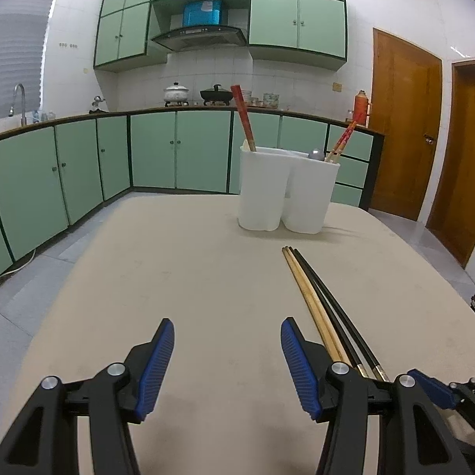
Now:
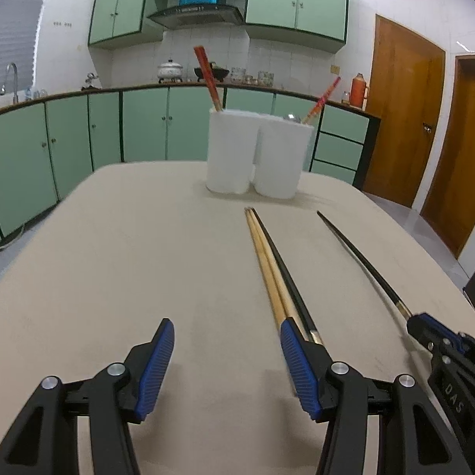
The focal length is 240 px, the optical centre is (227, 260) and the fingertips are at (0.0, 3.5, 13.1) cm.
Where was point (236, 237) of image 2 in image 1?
[276, 277]
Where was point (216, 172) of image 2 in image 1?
[248, 210]
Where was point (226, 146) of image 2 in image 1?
[260, 186]
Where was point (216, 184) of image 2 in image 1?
[249, 222]
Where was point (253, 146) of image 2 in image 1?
[285, 185]
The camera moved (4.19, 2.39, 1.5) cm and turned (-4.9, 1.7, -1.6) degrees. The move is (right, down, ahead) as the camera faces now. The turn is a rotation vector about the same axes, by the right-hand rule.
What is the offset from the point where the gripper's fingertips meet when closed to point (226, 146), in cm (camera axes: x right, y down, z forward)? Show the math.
Same point in image 1: (260, 186)
Lens distortion: too large to triangulate
Depth by eye ≈ 30.5 cm
Right of the camera ≈ -0.1 cm
Down from the camera ≈ -15.7 cm
From the fingertips = (right, down, depth) - fingertips = (-0.1, -15.7, 30.5) - (0.0, 3.5, 13.1) = (-0.1, -19.2, 17.4) cm
If I closed now, would that point be between the fingertips? no
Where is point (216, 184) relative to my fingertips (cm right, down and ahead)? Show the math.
Same point in image 1: (249, 222)
Lens distortion: small
Without the rotation = (249, 222) rotated by (4.9, -1.7, 1.6) degrees = (244, 201)
Parallax in x = 244 - 216 = 28 px
Pixels from centre = 244 - 227 = 17 px
Depth = (focal length × move right - pixels from centre × move ahead) / parallax = (240 × 4.19 - 17 × 1.5) / 28 = (1005.6 - 25.5) / 28 = 980.1 / 28 = 35.0 cm
Right of the camera ≈ -1.6 cm
Down from the camera ≈ -11.5 cm
From the fingertips = (right, down, depth) - fingertips = (-1.6, -11.5, 35.0) - (0.0, 3.5, 13.1) = (-1.6, -15.0, 21.9) cm
If I closed now, would that point be between the fingertips? no
